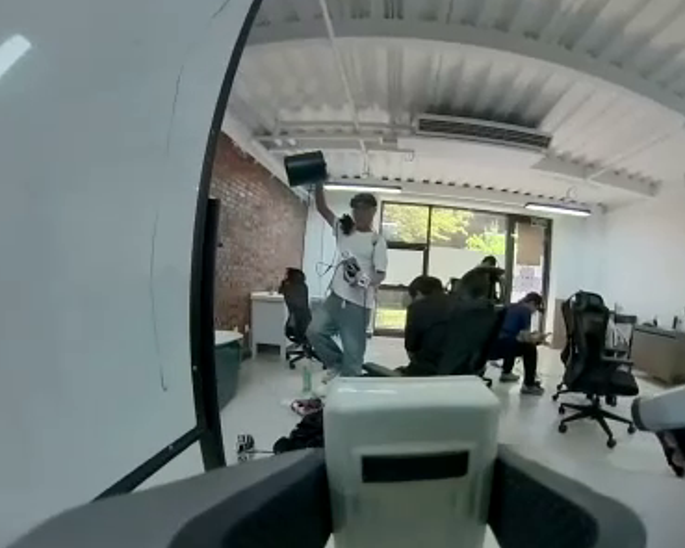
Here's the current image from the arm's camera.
sensor-to-spot at pixel 411,244 distance: 5.49 m
camera-to-spot at pixel 264,82 distance: 2.77 m
the spot at pixel 455,58 to the spot at pixel 264,82 dist: 1.92 m
depth to the spot at pixel 381,259: 2.29 m
spatial distance the spot at pixel 515,225 to the spot at pixel 411,244: 2.10 m
the spot at pixel 455,58 z-depth: 2.00 m
the spot at pixel 535,147 range from camera: 2.45 m
camera depth of the spot at pixel 242,88: 2.86 m
